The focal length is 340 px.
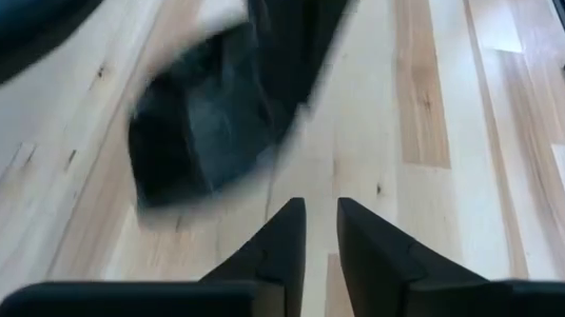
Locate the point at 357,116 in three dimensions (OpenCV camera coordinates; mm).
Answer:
(60, -33, 269)

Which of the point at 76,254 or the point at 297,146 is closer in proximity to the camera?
the point at 76,254

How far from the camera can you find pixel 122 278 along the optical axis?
0.665 ft

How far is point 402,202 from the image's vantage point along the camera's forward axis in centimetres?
23.7

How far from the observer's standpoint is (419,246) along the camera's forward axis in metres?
0.07

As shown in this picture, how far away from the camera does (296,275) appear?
69 millimetres

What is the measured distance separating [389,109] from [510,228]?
0.401 ft

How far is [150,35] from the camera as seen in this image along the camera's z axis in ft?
0.97

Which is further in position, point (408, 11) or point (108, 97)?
point (408, 11)

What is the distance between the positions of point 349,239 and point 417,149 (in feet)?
0.63

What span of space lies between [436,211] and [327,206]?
7.8 centimetres

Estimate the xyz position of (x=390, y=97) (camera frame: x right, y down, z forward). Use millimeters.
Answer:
(90, -51, 281)

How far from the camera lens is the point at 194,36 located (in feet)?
0.98

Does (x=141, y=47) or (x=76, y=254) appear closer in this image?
(x=76, y=254)

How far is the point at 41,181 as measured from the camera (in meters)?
0.23

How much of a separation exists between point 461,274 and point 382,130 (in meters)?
0.21

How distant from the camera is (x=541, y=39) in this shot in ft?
1.08

